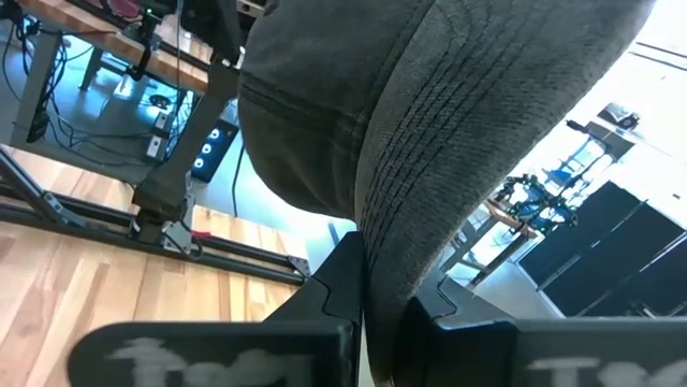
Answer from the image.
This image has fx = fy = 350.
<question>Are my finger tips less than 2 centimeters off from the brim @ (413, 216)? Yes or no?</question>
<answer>No.</answer>
